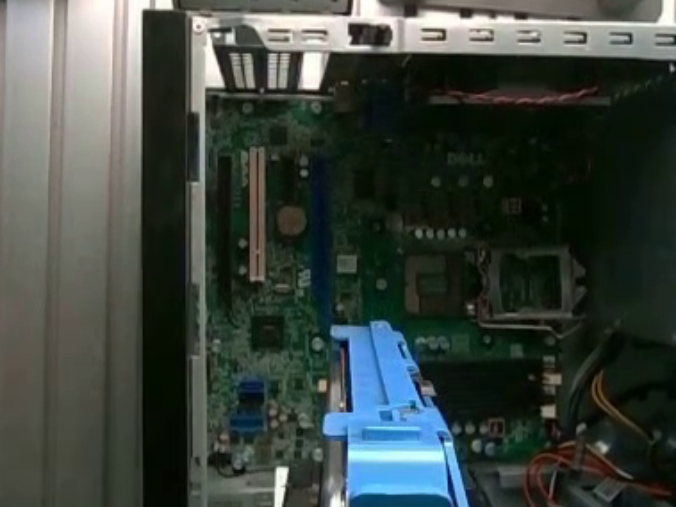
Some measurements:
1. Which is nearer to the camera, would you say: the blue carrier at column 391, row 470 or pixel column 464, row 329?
The blue carrier at column 391, row 470.
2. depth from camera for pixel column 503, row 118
Its depth is about 18.5 in.
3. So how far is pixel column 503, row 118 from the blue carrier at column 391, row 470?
Just about 15.2 in.
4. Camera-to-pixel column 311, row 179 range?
Roughly 18.2 in.
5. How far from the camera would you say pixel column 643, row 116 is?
The camera is 15.0 in from pixel column 643, row 116.
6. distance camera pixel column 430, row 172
Somewhere near 18.5 in.
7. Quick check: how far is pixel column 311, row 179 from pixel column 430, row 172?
I'd say 3.1 in.
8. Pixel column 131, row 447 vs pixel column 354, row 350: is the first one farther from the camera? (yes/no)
yes
